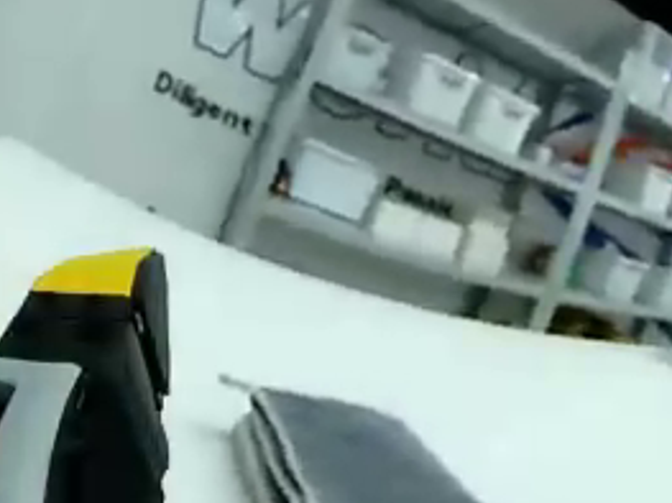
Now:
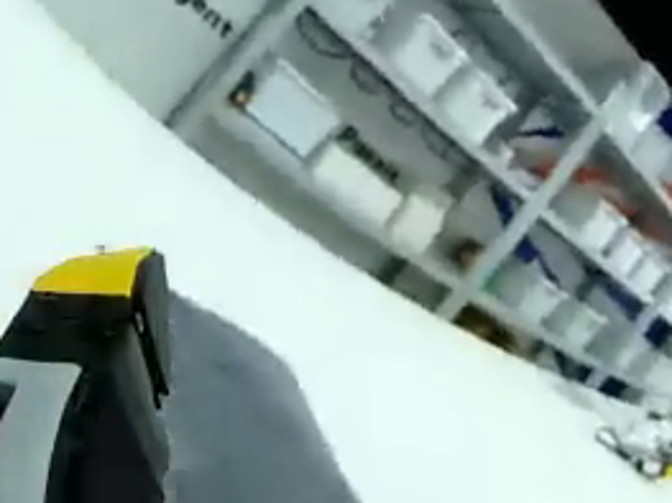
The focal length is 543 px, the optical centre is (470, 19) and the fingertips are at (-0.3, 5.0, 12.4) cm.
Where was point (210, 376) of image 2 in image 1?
[340, 445]
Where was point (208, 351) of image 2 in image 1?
[332, 426]
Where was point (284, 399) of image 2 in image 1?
[406, 447]
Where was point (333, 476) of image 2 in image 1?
[459, 493]
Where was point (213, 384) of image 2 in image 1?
[344, 451]
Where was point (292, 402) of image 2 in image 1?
[413, 447]
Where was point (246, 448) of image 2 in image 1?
[387, 491]
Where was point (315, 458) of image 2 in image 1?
[442, 484]
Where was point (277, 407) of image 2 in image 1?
[401, 454]
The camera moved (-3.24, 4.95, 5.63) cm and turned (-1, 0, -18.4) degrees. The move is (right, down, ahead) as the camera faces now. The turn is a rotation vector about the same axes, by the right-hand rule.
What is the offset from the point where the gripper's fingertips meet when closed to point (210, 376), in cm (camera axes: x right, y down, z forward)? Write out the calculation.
Match in image 1: (340, 445)
Lens distortion: too large to triangulate
Estimated depth ~ 22.8 cm
Right of the camera ~ -14.5 cm
Down from the camera ~ 19.9 cm
Offset = (right, down, depth) - fingertips = (-14.5, 19.9, 22.8) - (-0.3, 5.0, 12.4) = (-14.2, 14.9, 10.4) cm
Between the fingers? no
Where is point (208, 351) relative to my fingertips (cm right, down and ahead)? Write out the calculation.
Match in image 1: (332, 426)
Lens distortion: too large to triangulate
Estimated depth ~ 25.2 cm
Right of the camera ~ -15.7 cm
Down from the camera ~ 19.9 cm
Offset = (right, down, depth) - fingertips = (-15.7, 19.9, 25.2) - (-0.3, 5.0, 12.4) = (-15.4, 14.9, 12.8) cm
Between the fingers? no
